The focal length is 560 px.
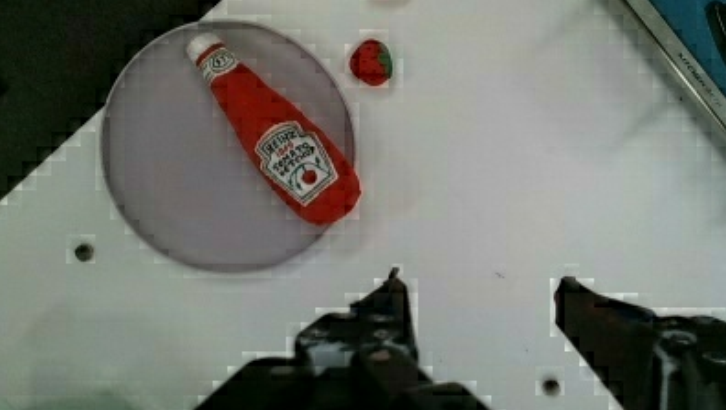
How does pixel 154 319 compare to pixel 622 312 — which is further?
pixel 154 319

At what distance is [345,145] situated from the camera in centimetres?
53.9

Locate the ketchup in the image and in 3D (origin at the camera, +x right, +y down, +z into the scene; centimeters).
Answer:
(285,154), at (-6.7, -4.3, 48.6)

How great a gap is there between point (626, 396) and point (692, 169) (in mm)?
500

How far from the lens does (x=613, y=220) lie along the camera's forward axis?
1.829 feet

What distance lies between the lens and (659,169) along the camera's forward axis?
0.557 metres

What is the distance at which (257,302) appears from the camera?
54.7 cm

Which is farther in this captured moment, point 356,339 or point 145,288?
point 145,288

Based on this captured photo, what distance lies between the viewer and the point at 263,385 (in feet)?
0.329

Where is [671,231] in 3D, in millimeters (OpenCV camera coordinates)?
(307, 26, 559)

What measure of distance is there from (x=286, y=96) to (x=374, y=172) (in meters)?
0.110

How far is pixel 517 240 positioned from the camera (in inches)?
21.87

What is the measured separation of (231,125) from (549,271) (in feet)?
1.095

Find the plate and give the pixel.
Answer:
(171, 185)

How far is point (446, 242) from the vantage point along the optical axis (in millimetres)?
552

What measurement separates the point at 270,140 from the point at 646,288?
1.288 feet

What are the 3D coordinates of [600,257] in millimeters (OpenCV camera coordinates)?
(235, 52, 558)

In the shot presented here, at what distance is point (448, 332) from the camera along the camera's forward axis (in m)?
0.556
